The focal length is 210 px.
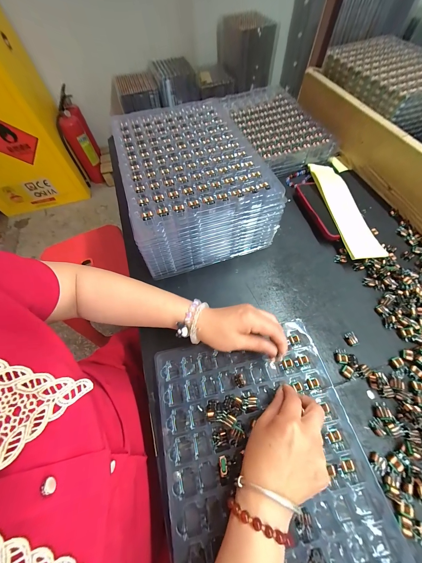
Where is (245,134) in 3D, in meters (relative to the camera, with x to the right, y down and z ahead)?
(0.092, -0.389, 0.545)

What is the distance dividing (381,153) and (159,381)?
2.104ft

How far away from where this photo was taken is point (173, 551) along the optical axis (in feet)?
0.695

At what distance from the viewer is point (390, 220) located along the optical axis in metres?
0.441

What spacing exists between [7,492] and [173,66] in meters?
2.153

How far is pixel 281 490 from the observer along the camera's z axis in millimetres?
193

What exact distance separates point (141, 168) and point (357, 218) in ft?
1.464

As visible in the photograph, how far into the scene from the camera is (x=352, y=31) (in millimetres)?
1149

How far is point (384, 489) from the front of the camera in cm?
23.9

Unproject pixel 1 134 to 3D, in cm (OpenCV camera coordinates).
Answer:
(-119.1, -83.7, 116.9)

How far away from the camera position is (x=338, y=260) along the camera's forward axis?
398 millimetres

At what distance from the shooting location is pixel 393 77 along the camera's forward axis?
52.7cm

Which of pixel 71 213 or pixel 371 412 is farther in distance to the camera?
pixel 71 213

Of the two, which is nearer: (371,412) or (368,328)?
(371,412)

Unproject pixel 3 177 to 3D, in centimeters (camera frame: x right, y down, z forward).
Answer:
(-134.4, -67.2, 132.8)

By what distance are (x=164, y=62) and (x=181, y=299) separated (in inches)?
77.83

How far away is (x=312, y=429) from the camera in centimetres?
21.6

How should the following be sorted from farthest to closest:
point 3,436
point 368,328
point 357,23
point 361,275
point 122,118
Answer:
1. point 357,23
2. point 122,118
3. point 361,275
4. point 368,328
5. point 3,436

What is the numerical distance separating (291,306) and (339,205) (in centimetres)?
26.9

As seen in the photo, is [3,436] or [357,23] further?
[357,23]

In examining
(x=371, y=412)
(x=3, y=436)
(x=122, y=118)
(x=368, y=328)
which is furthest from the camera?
(x=122, y=118)

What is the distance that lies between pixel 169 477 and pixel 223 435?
78 mm

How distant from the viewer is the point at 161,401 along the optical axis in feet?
0.961
